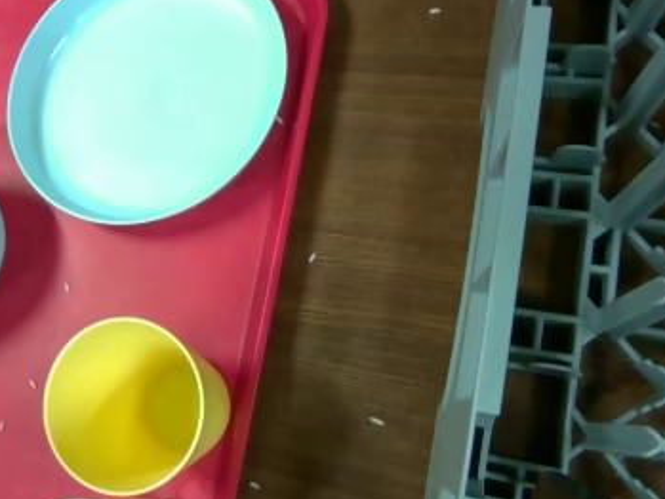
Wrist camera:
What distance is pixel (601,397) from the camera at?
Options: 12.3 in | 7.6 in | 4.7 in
12.3 in

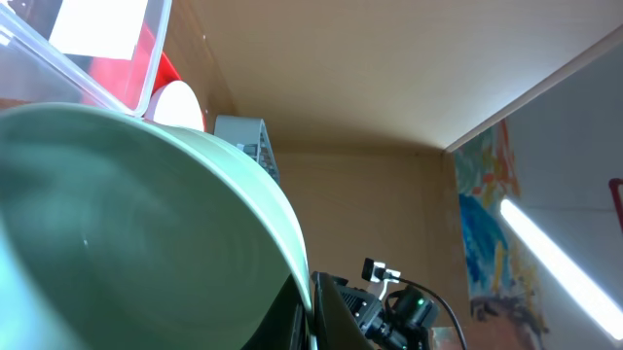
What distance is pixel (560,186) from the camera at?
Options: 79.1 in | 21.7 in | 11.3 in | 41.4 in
79.1 in

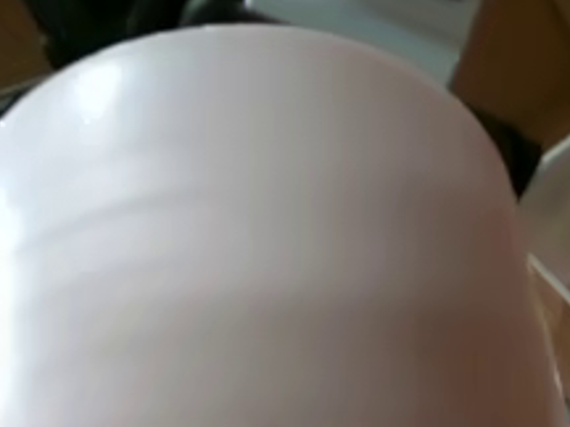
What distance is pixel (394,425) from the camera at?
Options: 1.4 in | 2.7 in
2.7 in

